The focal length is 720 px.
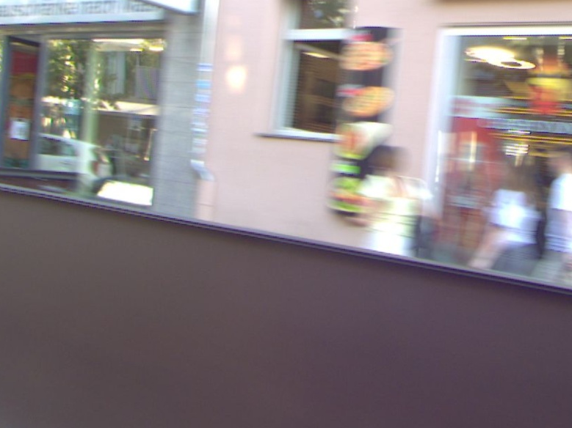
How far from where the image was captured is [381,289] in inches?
211

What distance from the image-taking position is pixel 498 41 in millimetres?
7163

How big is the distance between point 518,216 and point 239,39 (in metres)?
4.93

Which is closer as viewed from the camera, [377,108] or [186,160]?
[377,108]

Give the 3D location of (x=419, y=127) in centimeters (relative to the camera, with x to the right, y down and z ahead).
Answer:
(137, -86, 729)

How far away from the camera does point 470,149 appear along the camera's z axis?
7.00 metres

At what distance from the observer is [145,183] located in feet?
39.8

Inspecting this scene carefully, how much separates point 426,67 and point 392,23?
656 mm

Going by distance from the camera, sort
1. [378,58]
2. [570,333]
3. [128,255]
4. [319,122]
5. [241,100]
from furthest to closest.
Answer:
[319,122]
[241,100]
[378,58]
[570,333]
[128,255]

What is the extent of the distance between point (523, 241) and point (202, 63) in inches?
205

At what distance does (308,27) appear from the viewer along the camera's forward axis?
31.9 feet

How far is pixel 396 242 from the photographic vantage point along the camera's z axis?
542 centimetres

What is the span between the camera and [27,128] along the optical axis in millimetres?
12904

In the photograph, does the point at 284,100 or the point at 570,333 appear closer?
the point at 570,333

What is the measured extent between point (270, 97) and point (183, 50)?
1.51 meters

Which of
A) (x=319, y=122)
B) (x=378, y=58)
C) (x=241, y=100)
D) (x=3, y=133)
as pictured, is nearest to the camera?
(x=378, y=58)

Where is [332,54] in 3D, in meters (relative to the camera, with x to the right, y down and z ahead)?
(0.62, -2.02, 9.52)

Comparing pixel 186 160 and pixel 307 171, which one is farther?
pixel 186 160

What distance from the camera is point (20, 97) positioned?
15.1 metres

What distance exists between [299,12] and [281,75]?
883mm

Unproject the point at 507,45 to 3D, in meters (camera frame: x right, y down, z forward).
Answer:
(2.29, -1.70, 7.25)

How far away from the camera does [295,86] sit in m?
9.29

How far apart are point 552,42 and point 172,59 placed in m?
5.00
